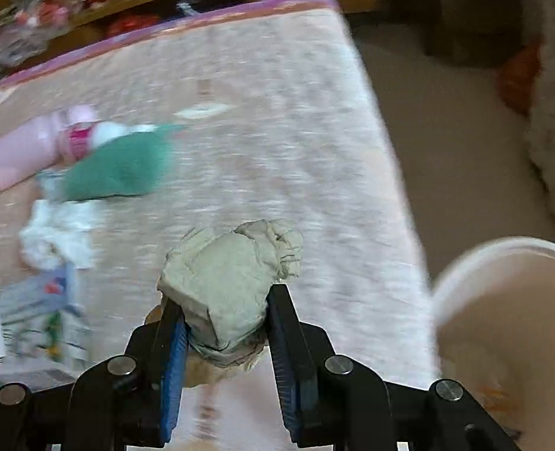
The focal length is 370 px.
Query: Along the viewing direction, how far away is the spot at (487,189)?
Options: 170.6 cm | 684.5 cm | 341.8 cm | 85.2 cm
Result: 85.2 cm
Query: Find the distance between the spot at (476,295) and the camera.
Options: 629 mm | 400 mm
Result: 400 mm
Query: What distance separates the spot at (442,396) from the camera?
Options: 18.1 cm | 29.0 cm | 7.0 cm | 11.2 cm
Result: 7.0 cm
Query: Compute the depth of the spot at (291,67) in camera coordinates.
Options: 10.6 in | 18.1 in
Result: 18.1 in
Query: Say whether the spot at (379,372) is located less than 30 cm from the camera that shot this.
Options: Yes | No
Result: Yes
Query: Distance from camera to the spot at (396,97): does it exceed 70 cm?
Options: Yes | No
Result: Yes
